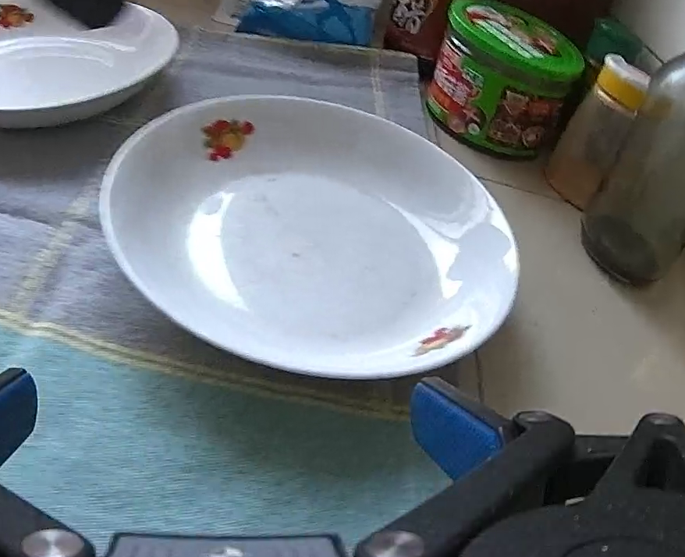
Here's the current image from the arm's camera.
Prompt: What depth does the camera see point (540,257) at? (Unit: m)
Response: 0.325 metres.

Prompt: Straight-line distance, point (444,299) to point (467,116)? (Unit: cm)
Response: 17.9 centimetres.

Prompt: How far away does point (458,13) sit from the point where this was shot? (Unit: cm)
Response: 36.8 centimetres.

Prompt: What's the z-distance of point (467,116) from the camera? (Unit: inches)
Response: 15.1 inches.

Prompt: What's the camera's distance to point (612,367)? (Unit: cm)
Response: 27.6 centimetres.

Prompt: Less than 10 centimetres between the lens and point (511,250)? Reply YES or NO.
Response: NO.

